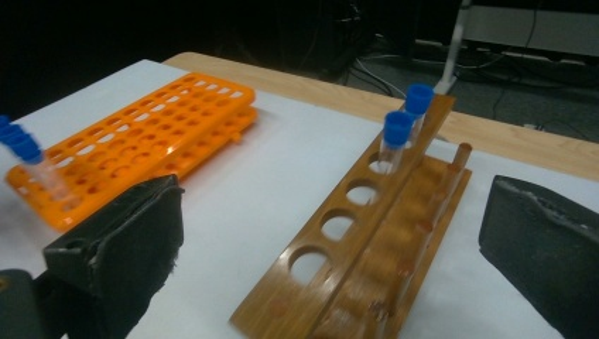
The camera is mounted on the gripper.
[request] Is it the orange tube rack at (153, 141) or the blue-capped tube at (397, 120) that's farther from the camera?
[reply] the orange tube rack
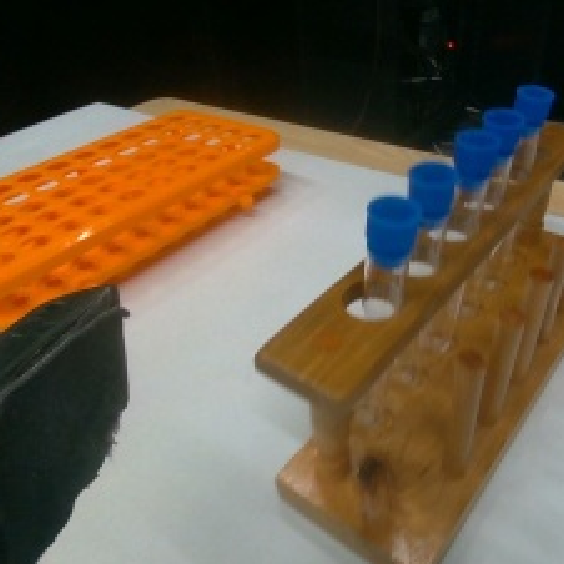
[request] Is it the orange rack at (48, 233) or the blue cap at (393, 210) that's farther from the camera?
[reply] the orange rack
